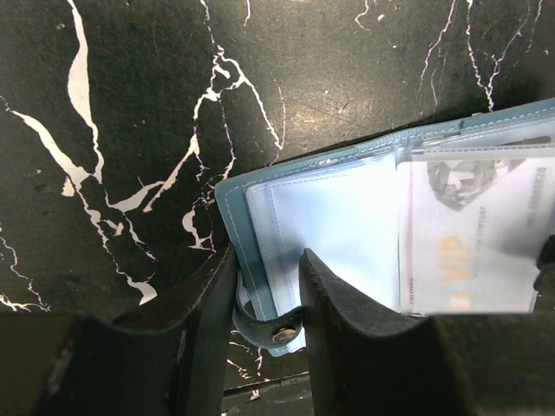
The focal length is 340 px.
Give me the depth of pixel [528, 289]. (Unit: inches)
5.7 in
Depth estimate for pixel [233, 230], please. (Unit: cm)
13.9 cm
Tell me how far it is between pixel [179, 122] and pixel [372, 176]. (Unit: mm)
77 mm
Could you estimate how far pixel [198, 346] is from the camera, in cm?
7.0 cm
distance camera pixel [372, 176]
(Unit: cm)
13.7 cm
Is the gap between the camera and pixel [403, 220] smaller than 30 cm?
Yes
